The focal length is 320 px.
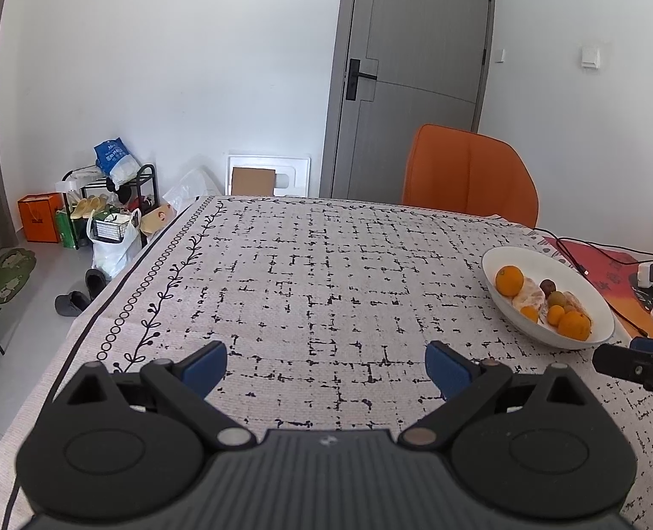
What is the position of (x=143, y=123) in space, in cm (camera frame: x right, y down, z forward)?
(-106.9, -82.9, 149.5)

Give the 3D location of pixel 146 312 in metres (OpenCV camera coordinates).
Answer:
(-0.175, 0.046, 0.270)

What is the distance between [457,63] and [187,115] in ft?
5.031

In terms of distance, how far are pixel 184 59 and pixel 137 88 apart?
334 millimetres

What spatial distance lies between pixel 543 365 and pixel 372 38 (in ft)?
5.498

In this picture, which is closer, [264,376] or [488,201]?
[264,376]

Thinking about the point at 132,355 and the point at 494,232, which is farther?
the point at 494,232

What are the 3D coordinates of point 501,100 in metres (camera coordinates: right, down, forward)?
(0.923, -0.875, 1.328)

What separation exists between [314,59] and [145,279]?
5.061 feet

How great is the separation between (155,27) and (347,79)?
1.154 meters

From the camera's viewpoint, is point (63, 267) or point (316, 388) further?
point (63, 267)

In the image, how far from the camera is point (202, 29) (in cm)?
125.6

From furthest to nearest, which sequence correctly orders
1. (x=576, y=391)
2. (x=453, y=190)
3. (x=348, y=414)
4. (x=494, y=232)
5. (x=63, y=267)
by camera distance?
(x=63, y=267)
(x=453, y=190)
(x=494, y=232)
(x=348, y=414)
(x=576, y=391)

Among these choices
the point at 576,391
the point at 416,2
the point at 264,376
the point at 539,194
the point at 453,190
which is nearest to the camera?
the point at 576,391

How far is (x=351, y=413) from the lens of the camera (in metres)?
0.212

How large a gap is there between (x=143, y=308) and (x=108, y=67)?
193.3 cm

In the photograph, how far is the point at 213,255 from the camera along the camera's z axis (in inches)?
14.79

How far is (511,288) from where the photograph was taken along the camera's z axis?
33.7cm

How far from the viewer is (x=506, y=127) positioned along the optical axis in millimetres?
1316

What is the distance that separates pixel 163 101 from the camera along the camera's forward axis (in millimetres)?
1445

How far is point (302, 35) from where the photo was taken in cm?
132.8

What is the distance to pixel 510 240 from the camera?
503 mm

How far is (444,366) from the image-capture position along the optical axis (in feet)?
0.367
